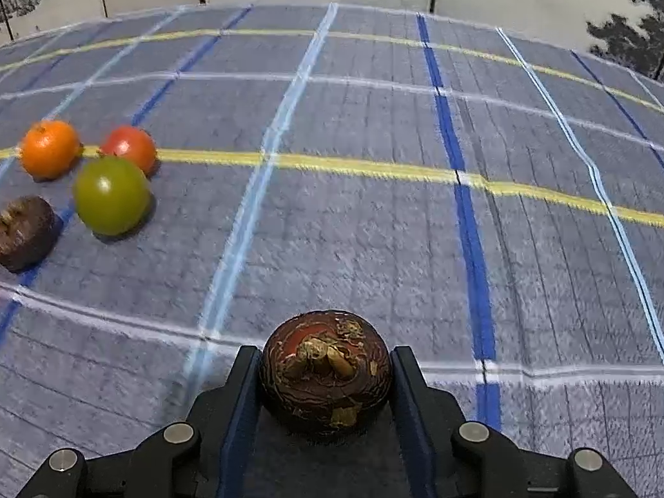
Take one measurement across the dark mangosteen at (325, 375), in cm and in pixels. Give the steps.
True span ≈ 3.6 cm
Edges: (261, 379), (392, 372)
Span in the image = √((392 - 261)² + (379 - 372)²) = 131 px
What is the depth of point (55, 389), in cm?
12.3
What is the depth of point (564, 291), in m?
0.154
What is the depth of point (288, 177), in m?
0.199
